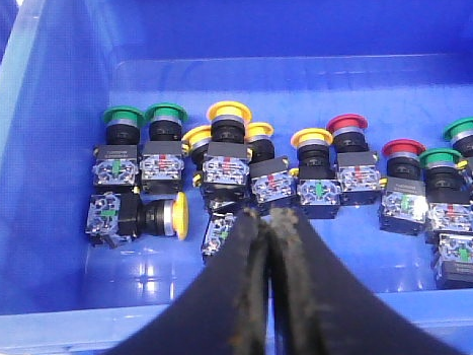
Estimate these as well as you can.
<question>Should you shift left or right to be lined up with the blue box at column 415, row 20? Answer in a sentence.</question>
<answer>Measured against the claw, the blue box at column 415, row 20 lies right.</answer>
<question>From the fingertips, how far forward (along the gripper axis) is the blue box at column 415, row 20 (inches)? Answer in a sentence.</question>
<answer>The axial distance from the jaws to the blue box at column 415, row 20 is 16.0 in.</answer>
